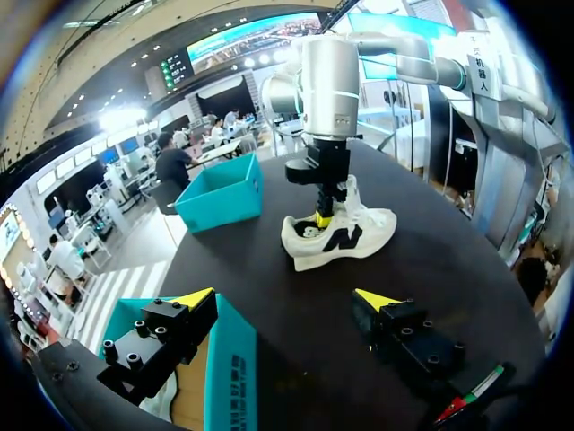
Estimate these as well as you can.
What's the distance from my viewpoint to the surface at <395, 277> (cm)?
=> It's about 34 cm away.
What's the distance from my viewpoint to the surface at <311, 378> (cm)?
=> It's about 23 cm away.
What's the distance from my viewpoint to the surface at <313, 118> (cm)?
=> It's about 27 cm away.
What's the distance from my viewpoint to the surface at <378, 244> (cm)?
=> It's about 40 cm away.
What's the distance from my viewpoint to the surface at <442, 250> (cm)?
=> It's about 34 cm away.
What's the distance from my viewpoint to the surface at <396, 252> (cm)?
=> It's about 39 cm away.
